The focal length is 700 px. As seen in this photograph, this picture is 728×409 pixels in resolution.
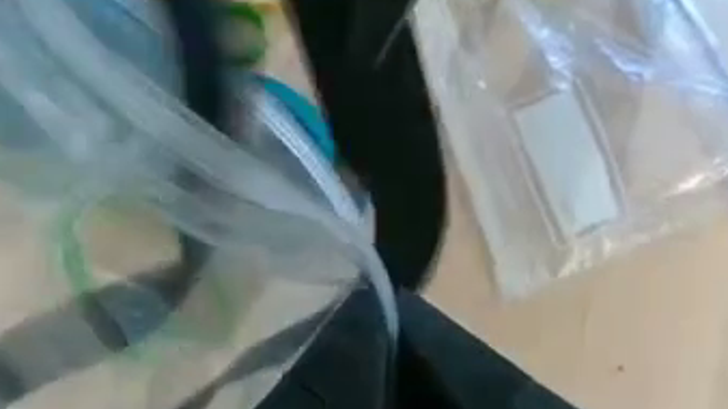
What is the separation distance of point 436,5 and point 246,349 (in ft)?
0.47

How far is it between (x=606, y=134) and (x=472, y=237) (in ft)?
0.21

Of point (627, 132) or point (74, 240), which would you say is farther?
point (627, 132)

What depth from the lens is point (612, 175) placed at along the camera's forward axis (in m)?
0.24

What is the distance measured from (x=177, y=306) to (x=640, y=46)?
0.626 ft

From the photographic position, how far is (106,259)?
0.714 ft

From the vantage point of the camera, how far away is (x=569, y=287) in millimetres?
231

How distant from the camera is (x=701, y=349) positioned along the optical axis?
8.97 inches

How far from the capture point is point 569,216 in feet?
0.78

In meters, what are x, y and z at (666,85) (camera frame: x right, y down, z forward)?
(0.109, -0.043, 0.260)

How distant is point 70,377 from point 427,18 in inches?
6.87

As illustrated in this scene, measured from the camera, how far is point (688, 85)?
260 mm

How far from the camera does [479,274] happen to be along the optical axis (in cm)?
22.9

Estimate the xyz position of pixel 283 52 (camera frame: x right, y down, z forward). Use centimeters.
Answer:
(-2.9, -5.5, 24.9)

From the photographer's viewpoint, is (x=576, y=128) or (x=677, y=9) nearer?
(x=576, y=128)

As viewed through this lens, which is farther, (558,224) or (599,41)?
(599,41)

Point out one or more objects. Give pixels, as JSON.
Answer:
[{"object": "clear bag", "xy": [108, 229]}]

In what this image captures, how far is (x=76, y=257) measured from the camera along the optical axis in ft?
0.71
